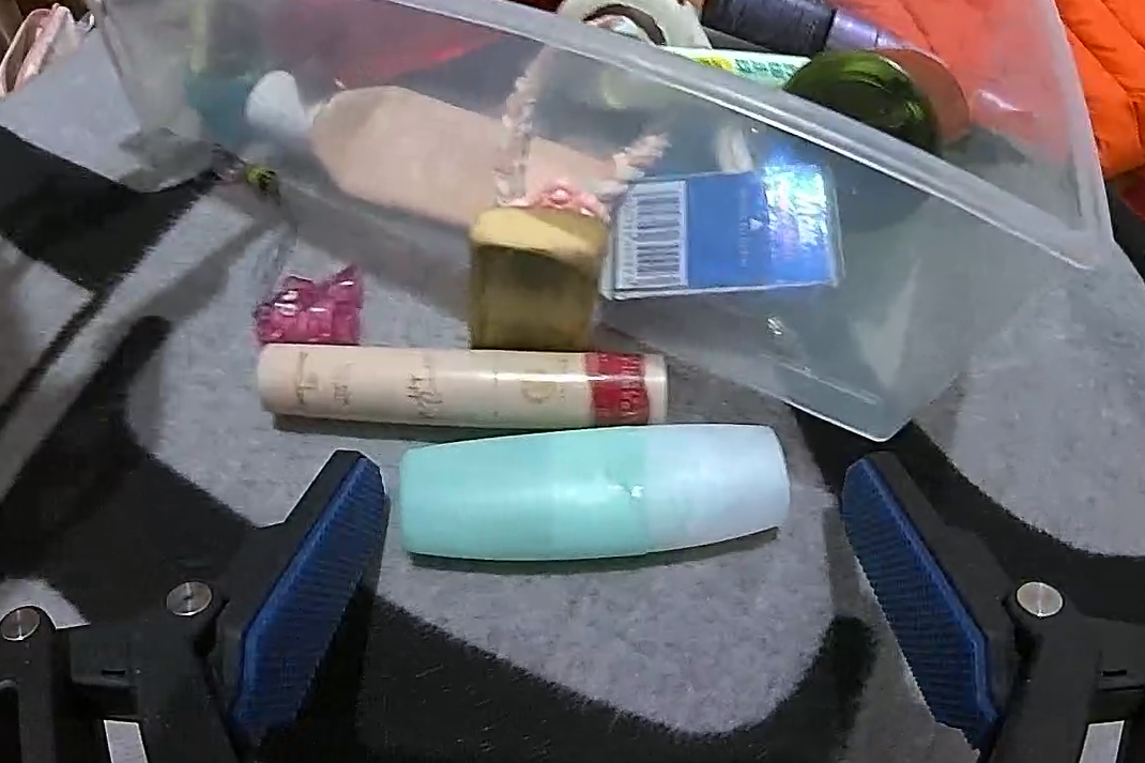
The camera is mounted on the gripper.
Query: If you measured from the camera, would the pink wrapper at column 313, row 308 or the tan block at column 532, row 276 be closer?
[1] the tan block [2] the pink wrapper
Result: [1]
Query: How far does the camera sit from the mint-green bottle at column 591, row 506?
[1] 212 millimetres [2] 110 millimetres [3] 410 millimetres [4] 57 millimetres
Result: [2]
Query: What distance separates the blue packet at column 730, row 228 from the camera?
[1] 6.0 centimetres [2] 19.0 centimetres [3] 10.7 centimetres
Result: [3]
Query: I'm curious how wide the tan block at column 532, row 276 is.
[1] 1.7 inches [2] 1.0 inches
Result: [2]
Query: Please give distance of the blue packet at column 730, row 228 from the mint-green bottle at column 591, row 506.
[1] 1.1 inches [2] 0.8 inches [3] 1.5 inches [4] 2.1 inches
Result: [4]
